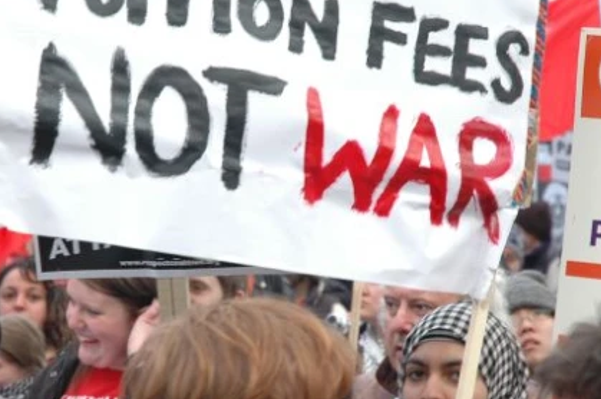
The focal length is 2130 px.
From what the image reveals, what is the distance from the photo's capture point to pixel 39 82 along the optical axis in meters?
4.47

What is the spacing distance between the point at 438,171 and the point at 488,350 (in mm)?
411

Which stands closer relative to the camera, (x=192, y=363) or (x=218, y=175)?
(x=192, y=363)

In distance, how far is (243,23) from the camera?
4.61 meters

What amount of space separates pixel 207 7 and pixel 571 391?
75.4 inches

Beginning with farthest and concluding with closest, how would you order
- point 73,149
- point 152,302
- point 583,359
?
point 152,302 → point 73,149 → point 583,359

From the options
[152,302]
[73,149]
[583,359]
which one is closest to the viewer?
[583,359]

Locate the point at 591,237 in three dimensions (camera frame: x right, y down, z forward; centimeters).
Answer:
(69, 9, 508)

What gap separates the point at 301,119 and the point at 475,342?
2.19 feet

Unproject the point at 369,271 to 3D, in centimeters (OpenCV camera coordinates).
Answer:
(15, 16, 462)

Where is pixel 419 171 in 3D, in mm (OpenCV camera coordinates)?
(261, -61, 4677)

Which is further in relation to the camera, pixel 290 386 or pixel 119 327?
pixel 119 327

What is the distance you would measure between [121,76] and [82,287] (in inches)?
35.9

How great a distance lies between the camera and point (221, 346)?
3.16 metres

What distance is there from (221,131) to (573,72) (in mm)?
5516

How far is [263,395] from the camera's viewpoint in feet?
10.2

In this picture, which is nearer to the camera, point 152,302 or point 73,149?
point 73,149

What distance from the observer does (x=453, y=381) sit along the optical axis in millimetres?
4580

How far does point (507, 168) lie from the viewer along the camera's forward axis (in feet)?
15.6

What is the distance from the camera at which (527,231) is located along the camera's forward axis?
1105cm

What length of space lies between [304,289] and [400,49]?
580 cm

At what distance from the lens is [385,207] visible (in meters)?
4.66

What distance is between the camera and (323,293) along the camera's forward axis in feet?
34.6
